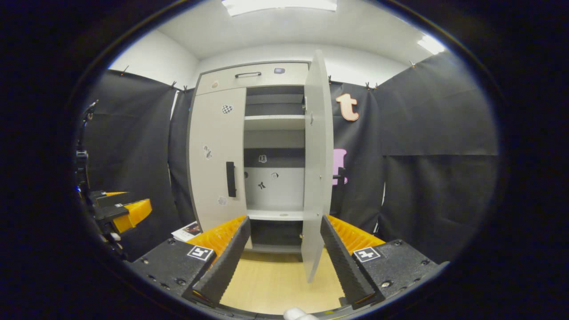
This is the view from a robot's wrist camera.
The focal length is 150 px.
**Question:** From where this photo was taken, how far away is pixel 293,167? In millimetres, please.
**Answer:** Its depth is about 638 millimetres.

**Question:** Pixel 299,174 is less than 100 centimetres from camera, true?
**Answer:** Yep.

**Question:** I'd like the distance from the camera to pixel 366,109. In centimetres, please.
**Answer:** That's 103.3 centimetres.

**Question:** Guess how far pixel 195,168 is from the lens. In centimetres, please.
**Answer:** Its depth is about 47.0 centimetres.

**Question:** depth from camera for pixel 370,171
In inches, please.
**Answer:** Maybe 41.0 inches.

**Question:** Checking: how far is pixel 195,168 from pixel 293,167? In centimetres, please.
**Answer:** They're about 41.5 centimetres apart.

